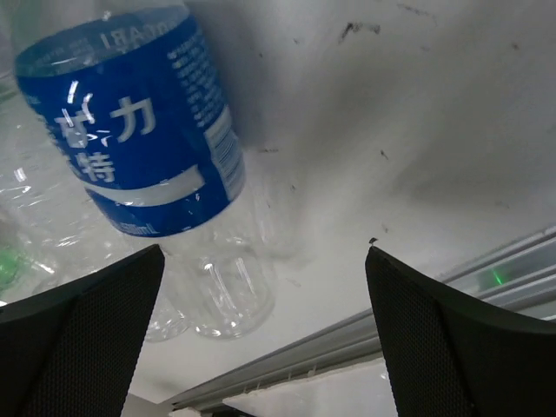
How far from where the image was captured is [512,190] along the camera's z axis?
0.151 m

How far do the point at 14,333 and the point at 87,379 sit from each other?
3.3 centimetres

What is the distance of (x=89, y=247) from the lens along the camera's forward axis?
30.1 cm

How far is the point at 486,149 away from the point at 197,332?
35.0 cm

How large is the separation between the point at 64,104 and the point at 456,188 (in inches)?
6.22

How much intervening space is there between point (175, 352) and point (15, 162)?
33.6 cm

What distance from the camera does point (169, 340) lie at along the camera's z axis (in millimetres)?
444

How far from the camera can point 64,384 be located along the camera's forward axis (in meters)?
0.082

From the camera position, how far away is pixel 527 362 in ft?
0.178

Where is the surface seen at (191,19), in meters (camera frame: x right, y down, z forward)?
(-0.028, -0.064, 0.110)

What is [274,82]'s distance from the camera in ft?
0.464

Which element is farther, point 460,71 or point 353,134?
point 353,134

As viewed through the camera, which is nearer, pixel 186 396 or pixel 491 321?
pixel 491 321

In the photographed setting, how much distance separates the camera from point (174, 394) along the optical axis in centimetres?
71.5

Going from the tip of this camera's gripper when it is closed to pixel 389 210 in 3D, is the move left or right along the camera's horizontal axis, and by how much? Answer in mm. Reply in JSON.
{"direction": "right", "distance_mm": 65}

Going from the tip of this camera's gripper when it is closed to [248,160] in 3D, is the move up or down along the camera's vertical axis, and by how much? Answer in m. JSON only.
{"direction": "up", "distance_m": 0.044}

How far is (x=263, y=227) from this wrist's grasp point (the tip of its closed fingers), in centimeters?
6.7

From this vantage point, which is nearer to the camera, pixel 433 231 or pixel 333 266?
pixel 433 231

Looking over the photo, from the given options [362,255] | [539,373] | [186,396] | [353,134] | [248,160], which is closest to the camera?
[539,373]

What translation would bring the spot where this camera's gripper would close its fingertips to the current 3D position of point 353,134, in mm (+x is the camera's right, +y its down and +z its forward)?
(39, -52, 1)

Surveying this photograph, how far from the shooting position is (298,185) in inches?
7.15

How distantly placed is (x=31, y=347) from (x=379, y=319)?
111mm

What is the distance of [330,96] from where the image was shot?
0.460 feet

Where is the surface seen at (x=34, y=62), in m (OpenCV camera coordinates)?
(-0.073, -0.045, 0.101)

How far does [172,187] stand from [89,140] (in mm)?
28

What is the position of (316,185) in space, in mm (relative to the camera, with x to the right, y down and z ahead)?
(20, -15, 178)

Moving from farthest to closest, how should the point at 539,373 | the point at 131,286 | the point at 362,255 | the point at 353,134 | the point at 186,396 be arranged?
1. the point at 186,396
2. the point at 362,255
3. the point at 353,134
4. the point at 131,286
5. the point at 539,373
